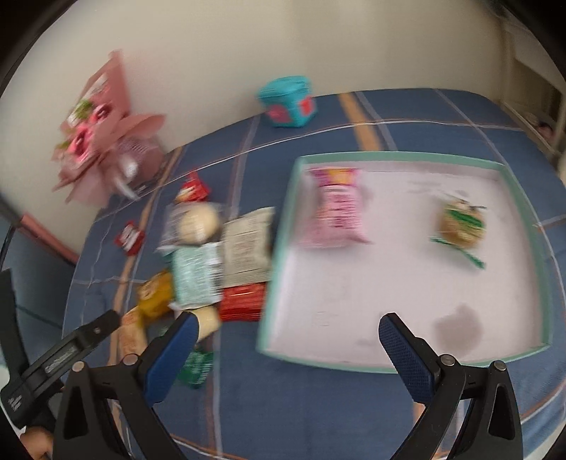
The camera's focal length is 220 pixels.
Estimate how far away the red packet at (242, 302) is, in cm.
22.6
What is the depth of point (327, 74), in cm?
34.8
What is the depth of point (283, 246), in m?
0.210
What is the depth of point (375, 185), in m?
0.238
